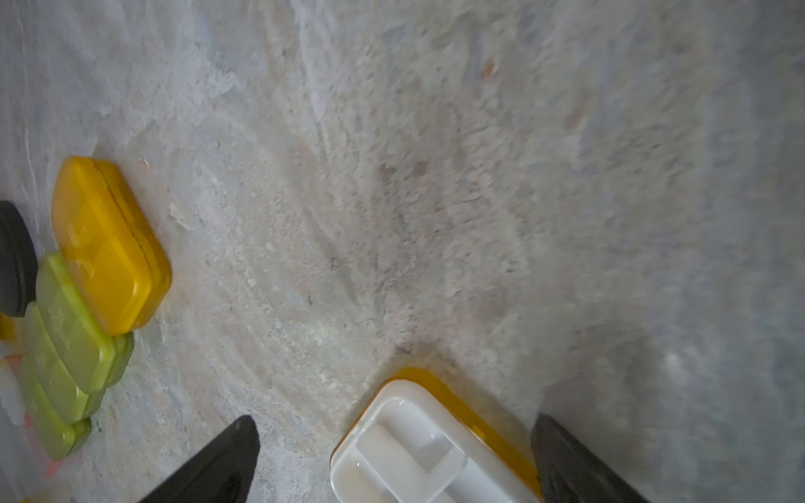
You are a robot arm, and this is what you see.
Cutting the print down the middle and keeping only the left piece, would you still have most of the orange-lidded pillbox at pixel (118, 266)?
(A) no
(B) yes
B
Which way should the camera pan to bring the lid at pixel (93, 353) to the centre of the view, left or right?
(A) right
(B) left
B
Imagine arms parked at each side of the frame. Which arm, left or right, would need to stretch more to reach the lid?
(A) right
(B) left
A
